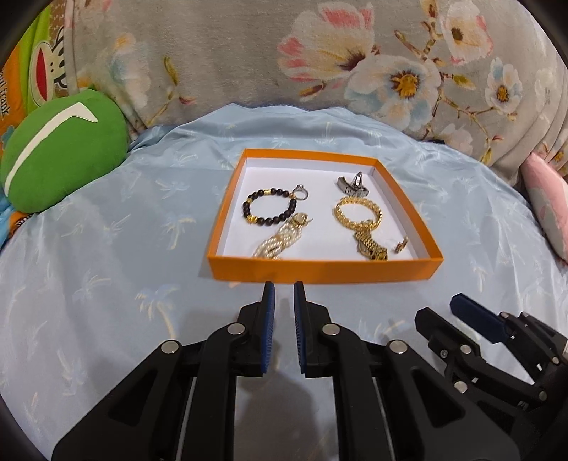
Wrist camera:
1. Is the distance from the camera to the spot at pixel (x=184, y=168) greater than the distance to the orange tray at pixel (x=319, y=271)? Format: JSON
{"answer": true}
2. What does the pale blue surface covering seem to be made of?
It seems to be made of fabric.
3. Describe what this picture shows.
A black gripper reaches toward a shallow orange-rimmed tray holding several pieces of jewelry on a light blue cloth, with floral fabric and cushions around it.
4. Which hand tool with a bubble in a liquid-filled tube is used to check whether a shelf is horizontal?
a spirit level
5. Which is nearer in depth, the spot at pixel (x=416, y=172) or the spot at pixel (x=230, y=279)? Format: JSON
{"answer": "spot at pixel (x=230, y=279)"}
6. Depth-wise, which is further back, the spot at pixel (x=129, y=193) or the spot at pixel (x=441, y=104)? Format: JSON
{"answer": "spot at pixel (x=441, y=104)"}
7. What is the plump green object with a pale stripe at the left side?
a cushion
8. Farther one, the spot at pixel (x=257, y=223) or the spot at pixel (x=357, y=145)? Format: JSON
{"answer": "spot at pixel (x=357, y=145)"}
